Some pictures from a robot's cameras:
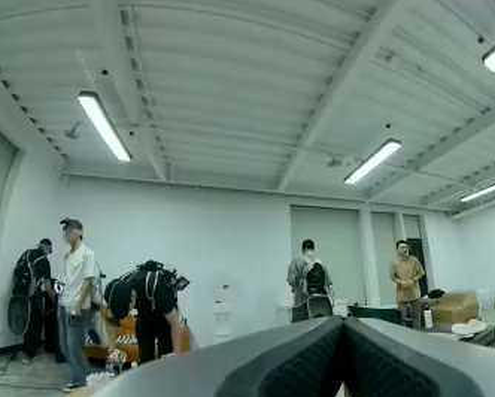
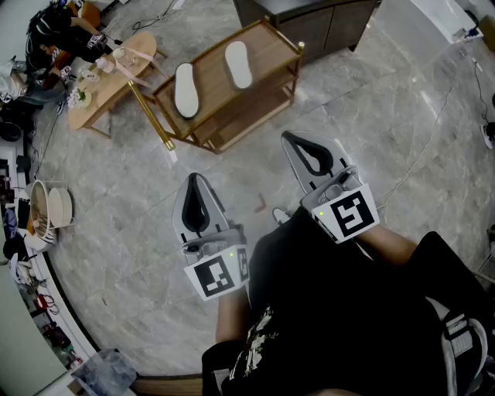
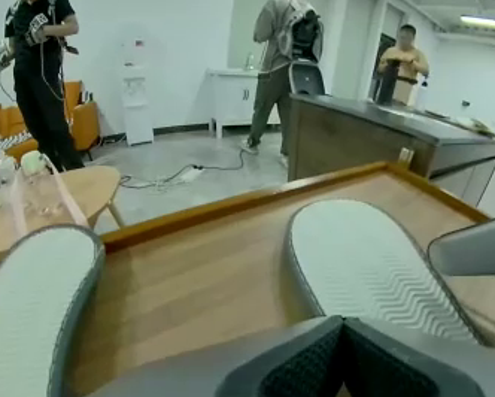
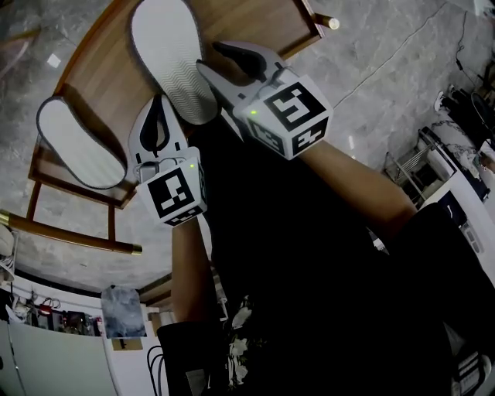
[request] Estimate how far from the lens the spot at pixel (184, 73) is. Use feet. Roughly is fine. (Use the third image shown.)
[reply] Relative to the camera, the spot at pixel (184, 73) sits at a depth of 9 ft.
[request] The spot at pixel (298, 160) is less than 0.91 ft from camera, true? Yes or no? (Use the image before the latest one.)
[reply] No.
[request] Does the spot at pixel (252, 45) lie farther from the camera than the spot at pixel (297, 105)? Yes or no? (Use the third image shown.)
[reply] Yes.
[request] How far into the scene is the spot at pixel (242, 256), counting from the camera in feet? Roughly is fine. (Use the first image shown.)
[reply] Measured from the camera, the spot at pixel (242, 256) is 12 ft away.
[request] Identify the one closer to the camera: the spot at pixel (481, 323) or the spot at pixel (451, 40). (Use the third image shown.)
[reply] Between the spot at pixel (451, 40) and the spot at pixel (481, 323), the nearer to the camera turns out to be the spot at pixel (481, 323).
